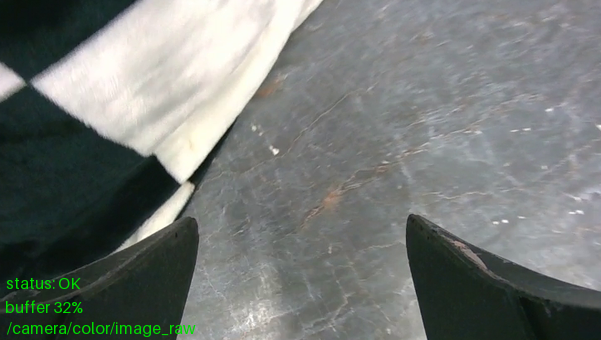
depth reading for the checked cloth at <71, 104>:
16.3 cm
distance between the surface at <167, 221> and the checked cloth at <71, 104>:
11.4 cm
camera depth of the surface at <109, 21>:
15.2 cm
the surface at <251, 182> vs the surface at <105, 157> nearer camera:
the surface at <105, 157>
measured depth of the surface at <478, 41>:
29.6 cm
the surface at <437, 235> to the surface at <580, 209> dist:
23.1 cm
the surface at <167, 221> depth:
25.5 cm
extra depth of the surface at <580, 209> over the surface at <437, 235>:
15.4 cm
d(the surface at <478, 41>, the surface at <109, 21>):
27.3 cm
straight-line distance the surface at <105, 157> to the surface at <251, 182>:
10.3 cm
